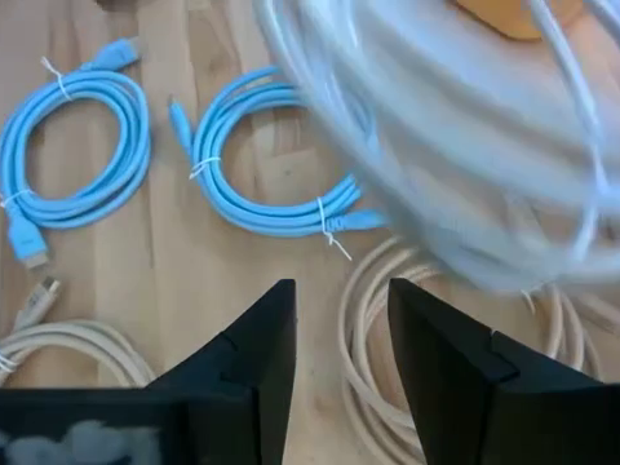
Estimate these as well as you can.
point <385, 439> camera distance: 24.3 centimeters
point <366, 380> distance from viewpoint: 25.4 centimeters
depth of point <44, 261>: 30.0 centimeters
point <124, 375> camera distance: 25.8 centimeters
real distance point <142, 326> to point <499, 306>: 23.4 centimeters
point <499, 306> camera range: 25.8 centimeters
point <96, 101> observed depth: 35.6 centimeters
